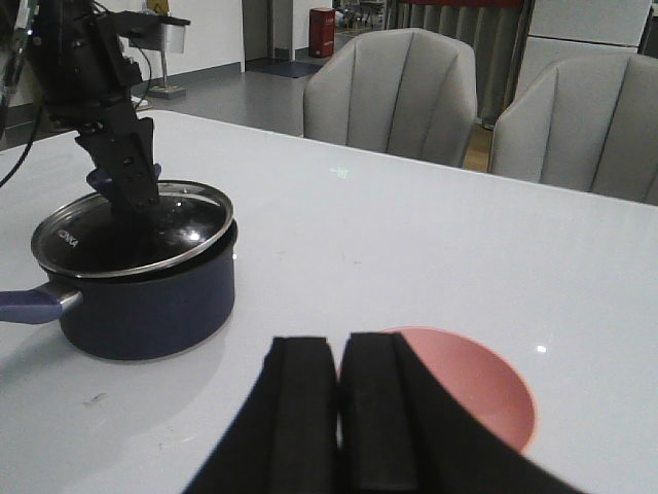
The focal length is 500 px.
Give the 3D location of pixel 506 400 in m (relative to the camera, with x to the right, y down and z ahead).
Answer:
(0.126, 0.116, 0.358)

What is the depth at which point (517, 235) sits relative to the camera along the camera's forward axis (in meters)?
0.685

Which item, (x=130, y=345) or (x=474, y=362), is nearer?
(x=474, y=362)

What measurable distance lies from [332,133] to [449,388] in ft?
3.625

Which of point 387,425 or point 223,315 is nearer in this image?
point 387,425

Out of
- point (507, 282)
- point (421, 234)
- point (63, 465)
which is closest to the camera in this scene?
point (63, 465)

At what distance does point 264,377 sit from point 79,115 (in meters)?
0.347

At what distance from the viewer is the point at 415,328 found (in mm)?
406

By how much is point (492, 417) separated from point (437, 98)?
42.38 inches

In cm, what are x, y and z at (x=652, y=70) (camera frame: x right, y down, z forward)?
(72.0, -36.3, 112.5)

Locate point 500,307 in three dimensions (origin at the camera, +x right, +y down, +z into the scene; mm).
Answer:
(184, 76, 537)

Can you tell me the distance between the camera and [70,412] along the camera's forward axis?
0.389 metres

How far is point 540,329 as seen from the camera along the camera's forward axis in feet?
1.660

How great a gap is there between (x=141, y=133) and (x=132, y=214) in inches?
4.13

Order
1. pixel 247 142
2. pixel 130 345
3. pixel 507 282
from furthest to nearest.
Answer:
pixel 247 142 > pixel 507 282 > pixel 130 345

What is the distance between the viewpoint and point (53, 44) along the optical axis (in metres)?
0.352

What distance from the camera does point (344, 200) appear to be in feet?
2.501

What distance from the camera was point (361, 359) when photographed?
10.0 cm

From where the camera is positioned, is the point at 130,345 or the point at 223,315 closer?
the point at 130,345

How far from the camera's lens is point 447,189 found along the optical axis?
32.02 inches

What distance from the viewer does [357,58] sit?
1393 mm

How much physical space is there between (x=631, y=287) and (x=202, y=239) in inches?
18.87

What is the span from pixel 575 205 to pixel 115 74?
0.675m
